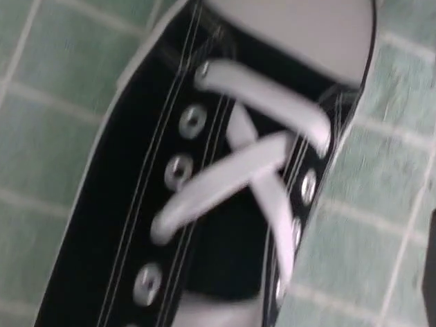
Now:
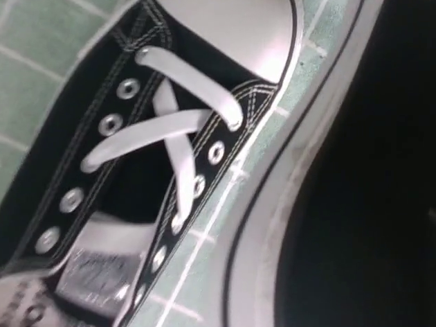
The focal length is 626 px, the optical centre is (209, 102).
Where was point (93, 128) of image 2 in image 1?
[155, 180]
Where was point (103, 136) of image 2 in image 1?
[171, 189]
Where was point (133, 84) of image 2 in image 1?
[198, 115]
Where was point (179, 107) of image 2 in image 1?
[258, 134]
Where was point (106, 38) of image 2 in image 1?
[150, 59]
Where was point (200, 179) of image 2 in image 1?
[296, 223]
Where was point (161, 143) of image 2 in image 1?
[246, 187]
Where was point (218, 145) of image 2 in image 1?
[309, 178]
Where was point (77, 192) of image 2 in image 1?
[151, 272]
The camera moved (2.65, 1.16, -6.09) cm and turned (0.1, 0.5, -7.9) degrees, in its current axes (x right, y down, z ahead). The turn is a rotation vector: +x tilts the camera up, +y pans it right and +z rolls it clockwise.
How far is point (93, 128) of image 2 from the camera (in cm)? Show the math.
Same point in image 1: (155, 180)
Lens distortion: small
Without the rotation = (155, 180) rotated by (-0.1, -0.5, 7.9) degrees = (139, 173)
Parallax in x = 139 − 93 = 46 px
Pixels from centre = 139 − 209 = -70 px
Depth = (focal length × move right − pixels from centre × move ahead) ÷ parallax = (626 × 2.65 − (-70) × (-6.09)) ÷ 46 = (1658.9 − 426.3) ÷ 46 = 1232.6 ÷ 46 = 26.8 cm
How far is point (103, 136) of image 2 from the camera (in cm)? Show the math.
Same point in image 1: (171, 189)
Lens distortion: small
Without the rotation = (171, 189) rotated by (-0.1, -0.5, 7.9) degrees = (154, 184)
Parallax in x = 154 − 103 = 51 px
Pixels from centre = 154 − 209 = -55 px
Depth = (focal length × move right − pixels from centre × move ahead) ÷ parallax = (626 × 2.65 − (-55) × (-6.09)) ÷ 51 = (1658.9 − 334.95) ÷ 51 = 1323.95 ÷ 51 = 26.0 cm
